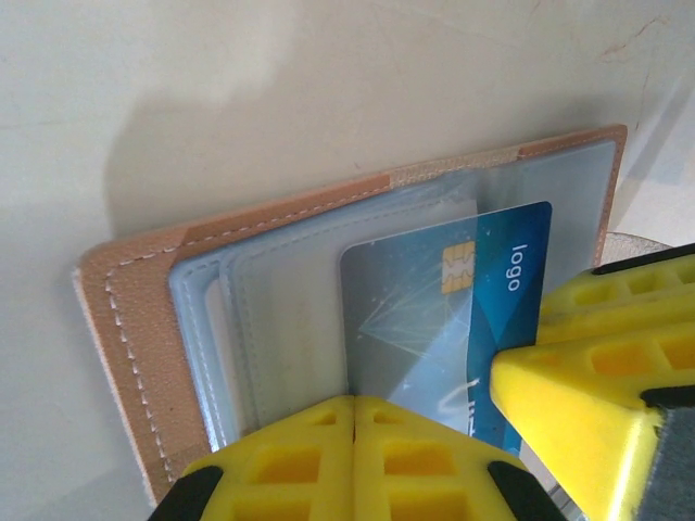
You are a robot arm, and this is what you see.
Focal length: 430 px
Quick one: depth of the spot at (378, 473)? 61 millimetres.
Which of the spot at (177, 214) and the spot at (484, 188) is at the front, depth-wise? The spot at (177, 214).
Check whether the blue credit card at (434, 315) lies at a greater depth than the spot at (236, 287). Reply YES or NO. YES.
